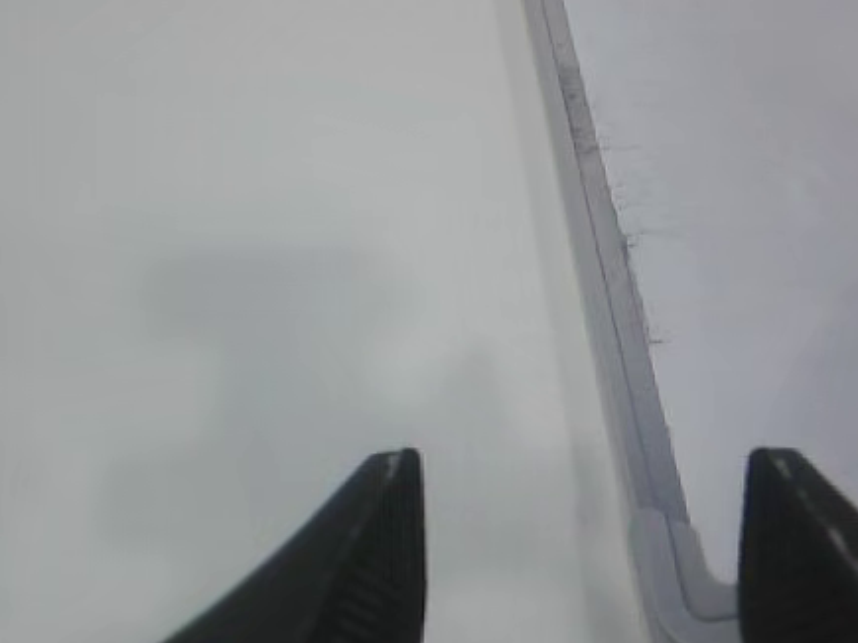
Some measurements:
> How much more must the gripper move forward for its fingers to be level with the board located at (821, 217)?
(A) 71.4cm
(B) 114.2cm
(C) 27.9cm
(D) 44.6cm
C
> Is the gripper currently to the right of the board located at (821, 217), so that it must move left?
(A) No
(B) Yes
A
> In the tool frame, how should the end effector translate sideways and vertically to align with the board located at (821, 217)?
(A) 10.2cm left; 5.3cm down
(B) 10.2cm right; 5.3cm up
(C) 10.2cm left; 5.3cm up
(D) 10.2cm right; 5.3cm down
D
